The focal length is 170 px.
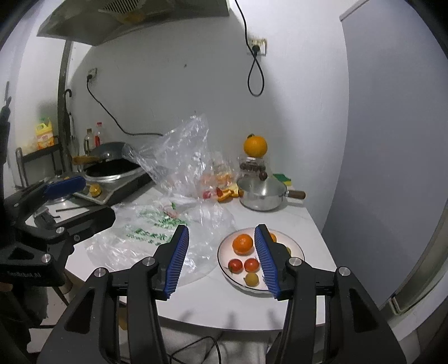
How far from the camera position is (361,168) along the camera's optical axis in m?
0.42

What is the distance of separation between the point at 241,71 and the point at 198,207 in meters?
0.63

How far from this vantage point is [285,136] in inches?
28.99

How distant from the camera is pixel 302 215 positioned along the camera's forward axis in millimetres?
502

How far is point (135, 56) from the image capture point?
661mm

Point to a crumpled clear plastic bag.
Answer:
[184, 156]

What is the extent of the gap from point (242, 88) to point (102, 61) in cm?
89.1

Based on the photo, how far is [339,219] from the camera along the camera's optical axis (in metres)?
0.54

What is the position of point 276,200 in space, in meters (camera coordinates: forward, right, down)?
(0.503, 0.169, 0.051)

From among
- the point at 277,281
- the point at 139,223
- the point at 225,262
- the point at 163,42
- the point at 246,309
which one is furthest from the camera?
the point at 163,42

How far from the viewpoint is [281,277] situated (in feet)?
0.22

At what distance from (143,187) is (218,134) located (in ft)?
1.33

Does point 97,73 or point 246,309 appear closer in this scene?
point 246,309

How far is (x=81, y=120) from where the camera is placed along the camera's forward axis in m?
0.82

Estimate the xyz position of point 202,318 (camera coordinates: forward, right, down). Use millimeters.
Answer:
(209, -29, 213)

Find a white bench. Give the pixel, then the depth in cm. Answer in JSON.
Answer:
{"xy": [296, 221], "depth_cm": 47.8}

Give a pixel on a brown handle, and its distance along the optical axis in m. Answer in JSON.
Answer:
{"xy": [296, 194], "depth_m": 0.522}

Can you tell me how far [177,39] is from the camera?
616 millimetres

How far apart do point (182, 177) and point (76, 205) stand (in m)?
0.43
